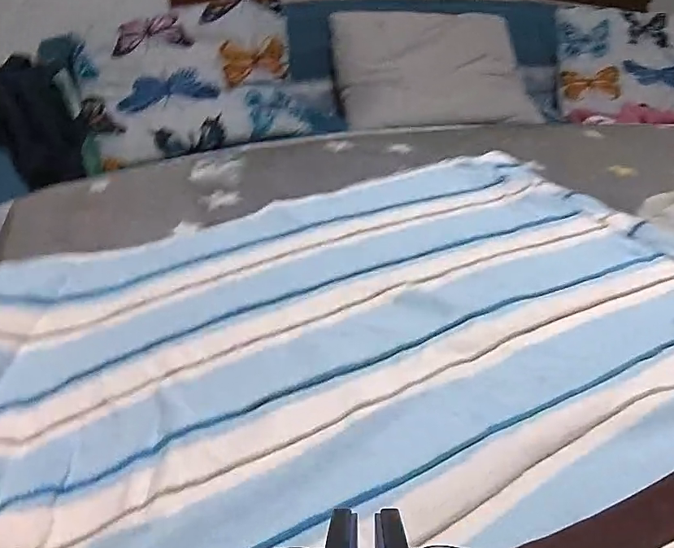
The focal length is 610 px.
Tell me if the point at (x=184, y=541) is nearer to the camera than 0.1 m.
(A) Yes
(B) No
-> (B) No
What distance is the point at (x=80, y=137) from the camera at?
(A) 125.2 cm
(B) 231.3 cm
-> (A) 125.2 cm
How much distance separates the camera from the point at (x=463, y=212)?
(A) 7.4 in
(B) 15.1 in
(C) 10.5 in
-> (B) 15.1 in
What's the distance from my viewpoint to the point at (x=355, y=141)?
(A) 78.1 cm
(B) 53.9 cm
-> (B) 53.9 cm
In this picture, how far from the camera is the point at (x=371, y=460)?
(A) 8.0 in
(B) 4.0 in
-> (A) 8.0 in
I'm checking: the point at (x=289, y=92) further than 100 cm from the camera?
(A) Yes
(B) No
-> (A) Yes
